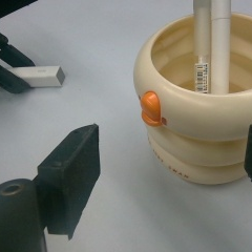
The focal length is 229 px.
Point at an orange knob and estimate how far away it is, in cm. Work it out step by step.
Pixel: (149, 108)
Endpoints: (148, 91), (152, 126)
Size in the image = √((152 − 148)² + (126 − 91)²) = 35 px
True size ≈ 2.1 cm
Depth = focal length × true size / size in the image = 229 × 2.1 / 35 = 13.7 cm
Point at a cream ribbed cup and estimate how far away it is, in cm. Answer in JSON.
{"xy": [218, 105], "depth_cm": 11.3}
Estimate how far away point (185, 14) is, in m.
0.345
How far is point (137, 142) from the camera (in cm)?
22.1
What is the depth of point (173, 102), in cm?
12.0
